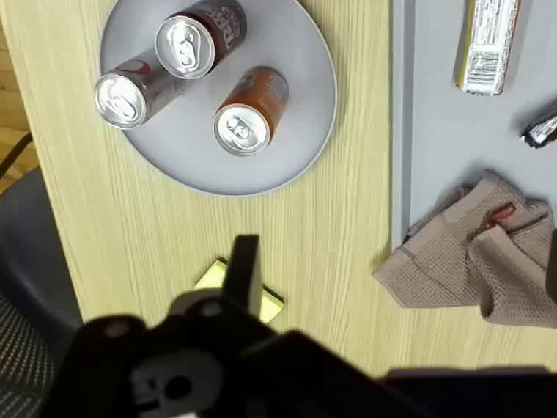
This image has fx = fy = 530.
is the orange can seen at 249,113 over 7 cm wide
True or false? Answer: False
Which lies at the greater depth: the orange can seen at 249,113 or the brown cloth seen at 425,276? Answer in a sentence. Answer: In this photo, of the orange can seen at 249,113 and the brown cloth seen at 425,276, the more distant one is the brown cloth.
